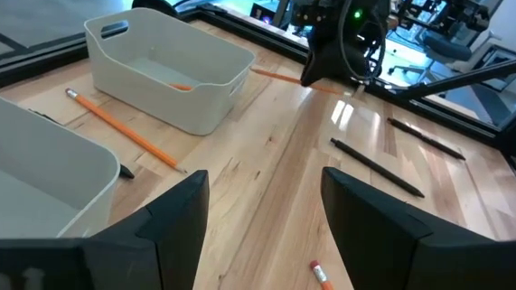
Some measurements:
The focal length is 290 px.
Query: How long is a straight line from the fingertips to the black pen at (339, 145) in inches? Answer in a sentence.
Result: The fingertips are 14.0 in from the black pen at (339, 145).
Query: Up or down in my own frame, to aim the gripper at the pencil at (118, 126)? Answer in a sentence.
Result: In the gripper frame, the vertical direction toward the pencil at (118, 126) is down.
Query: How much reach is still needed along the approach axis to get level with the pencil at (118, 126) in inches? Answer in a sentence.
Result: That'd be 8.8 in.
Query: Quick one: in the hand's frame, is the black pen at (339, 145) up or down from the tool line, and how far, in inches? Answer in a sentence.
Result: In gripper coordinates, the vertical correction needed to align with the black pen at (339, 145) is 4.5 in down.
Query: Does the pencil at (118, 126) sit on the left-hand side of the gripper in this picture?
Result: Yes.
